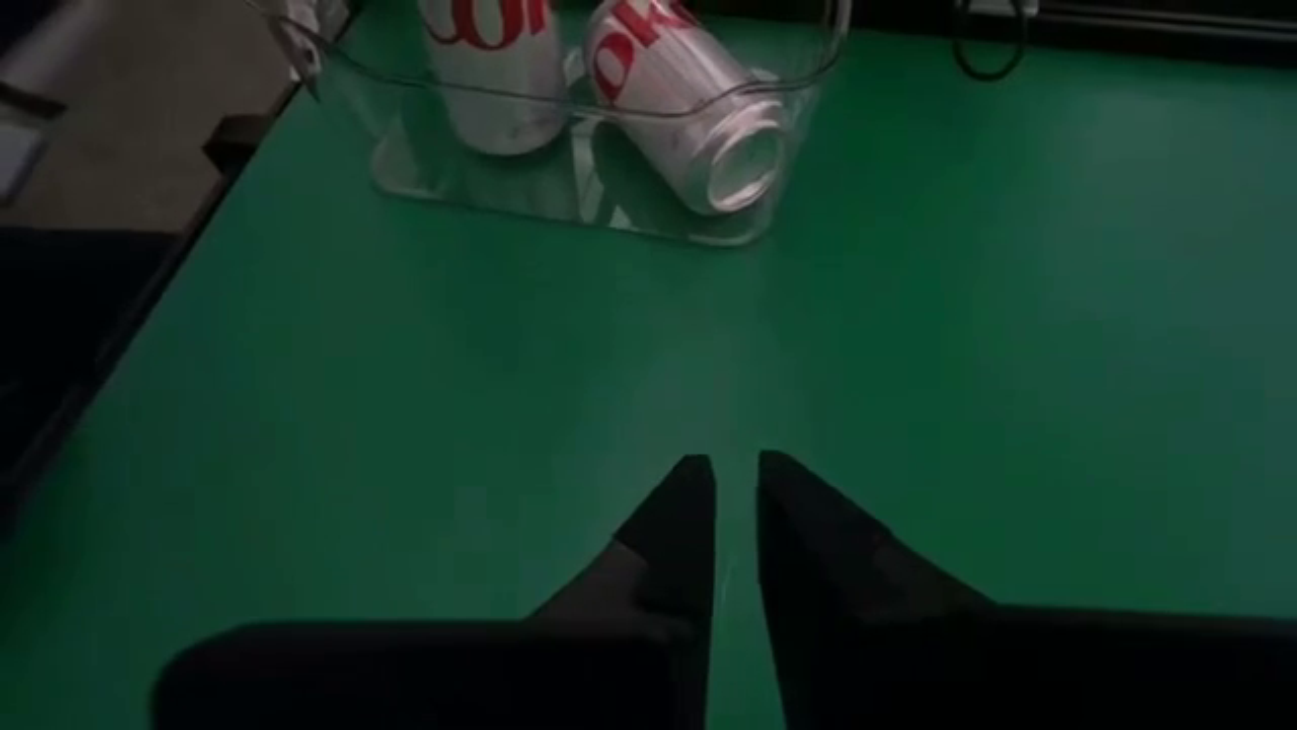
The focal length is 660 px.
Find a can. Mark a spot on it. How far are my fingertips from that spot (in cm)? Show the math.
Where the fingertips would meet: at (718, 479), depth ~ 10.9 cm
Can: at (663, 69), depth ~ 31.2 cm
Forward = object depth - fingertip depth = 31.2 - 10.9 = 20.3 cm
Right of the fingertips ~ -0.6 cm
Down from the fingertips ~ -15.9 cm
Total distance = sqrt(forward**2 + right**2 + down**2) = sqrt(20.3**2 + (-0.6)**2 + (-15.9)**2) = 25.8 cm
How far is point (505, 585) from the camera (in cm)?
26.2
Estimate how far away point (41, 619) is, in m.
0.255
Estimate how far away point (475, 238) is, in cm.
35.1
